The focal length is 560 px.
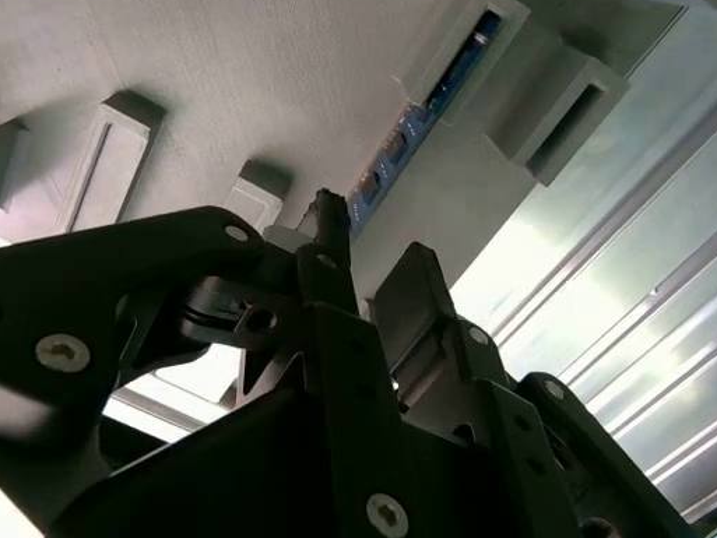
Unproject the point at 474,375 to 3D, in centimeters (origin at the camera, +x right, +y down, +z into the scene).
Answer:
(2.3, 2.1, 11.1)

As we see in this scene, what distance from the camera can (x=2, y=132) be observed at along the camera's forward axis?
0.174m

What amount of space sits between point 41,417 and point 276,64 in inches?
5.39

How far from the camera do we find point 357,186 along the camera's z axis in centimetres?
19.2

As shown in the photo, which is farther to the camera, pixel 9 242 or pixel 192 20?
pixel 9 242

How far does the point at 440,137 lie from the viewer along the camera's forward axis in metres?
0.187

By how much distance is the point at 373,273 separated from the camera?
212 mm

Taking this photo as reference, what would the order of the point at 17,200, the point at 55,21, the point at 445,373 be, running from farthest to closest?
the point at 17,200, the point at 55,21, the point at 445,373

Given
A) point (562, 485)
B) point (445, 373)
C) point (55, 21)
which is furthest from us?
point (55, 21)

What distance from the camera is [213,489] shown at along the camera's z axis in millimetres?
66

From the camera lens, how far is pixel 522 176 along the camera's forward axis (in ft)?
0.638

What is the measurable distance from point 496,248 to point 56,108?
0.162 m

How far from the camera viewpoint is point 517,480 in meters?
0.081

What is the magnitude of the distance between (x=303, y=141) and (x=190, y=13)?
0.051m

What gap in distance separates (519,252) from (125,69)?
152 millimetres

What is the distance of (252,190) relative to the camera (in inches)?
7.15

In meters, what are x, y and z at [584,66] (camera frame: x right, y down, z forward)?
(0.061, -0.054, 0.153)

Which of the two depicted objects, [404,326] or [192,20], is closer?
[404,326]

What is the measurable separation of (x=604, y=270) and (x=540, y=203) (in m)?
0.042

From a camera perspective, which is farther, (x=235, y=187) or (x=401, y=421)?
(x=235, y=187)

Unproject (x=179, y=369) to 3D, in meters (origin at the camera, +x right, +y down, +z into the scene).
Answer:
(-0.080, 0.045, 0.242)

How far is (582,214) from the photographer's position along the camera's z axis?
208 millimetres

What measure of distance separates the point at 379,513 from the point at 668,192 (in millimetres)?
185
